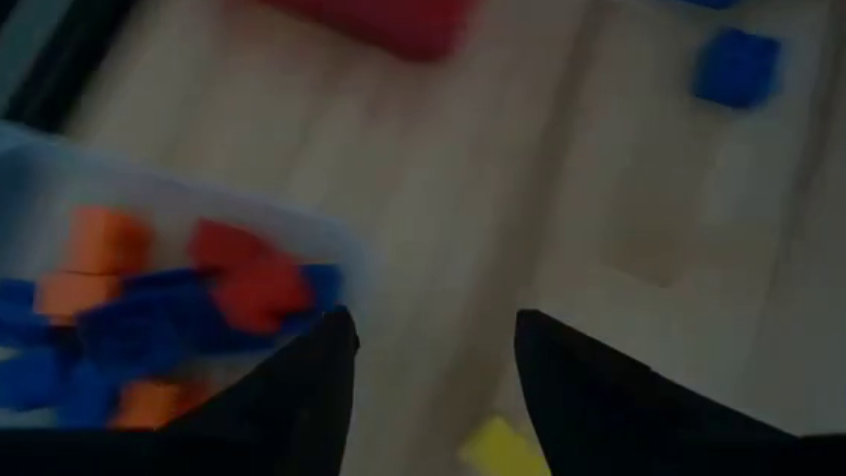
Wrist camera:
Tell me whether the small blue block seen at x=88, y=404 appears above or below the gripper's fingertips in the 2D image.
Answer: The small blue block seen at x=88, y=404 appears below the gripper's fingertips in the 2D image.
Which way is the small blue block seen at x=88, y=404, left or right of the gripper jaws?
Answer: Compared with the jaws, the small blue block seen at x=88, y=404 is off to the left.
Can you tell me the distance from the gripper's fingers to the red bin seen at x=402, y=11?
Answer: Measured from the fingertips, the red bin seen at x=402, y=11 is 18.6 cm away.
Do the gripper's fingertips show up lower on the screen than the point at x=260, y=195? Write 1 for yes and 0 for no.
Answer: 1.
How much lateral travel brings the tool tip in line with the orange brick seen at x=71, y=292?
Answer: The arm's lateral step to align the jaws with the orange brick seen at x=71, y=292 is 15.7 cm to the left.
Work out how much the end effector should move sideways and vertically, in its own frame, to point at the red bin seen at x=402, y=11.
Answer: The alignment correction needed for the red bin seen at x=402, y=11 in the tool frame is 0.8 cm to the left and 8.4 cm up.
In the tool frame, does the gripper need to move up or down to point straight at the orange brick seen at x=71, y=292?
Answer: In the gripper frame, pointing straight at the orange brick seen at x=71, y=292 requires the gripper to move down.
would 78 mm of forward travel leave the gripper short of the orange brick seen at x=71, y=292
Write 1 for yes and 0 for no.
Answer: 1
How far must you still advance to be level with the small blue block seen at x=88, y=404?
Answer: The fingertips would come level with the small blue block seen at x=88, y=404 after a forward move of 7.8 cm.
